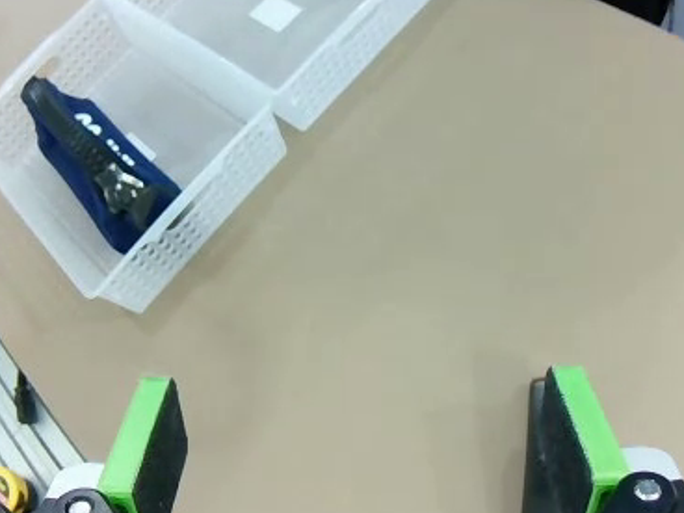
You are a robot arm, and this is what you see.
Q: Which one is less deep in the scene, the surface at (30, 419) or the surface at (471, 257)?
A: The surface at (471, 257)
Q: If you stretched a string from the surface at (233, 223) straight to the surface at (261, 253), how long would it be?
A: Roughly 1.6 in
Q: Estimate depth: the surface at (233, 223).
A: Roughly 22.5 in
Q: In three-dimensional space, how far apart are the surface at (471, 257) and the surface at (30, 419)?
A: Roughly 20.6 in
Q: camera to the surface at (75, 268) distance pls
A: Roughly 20.4 in
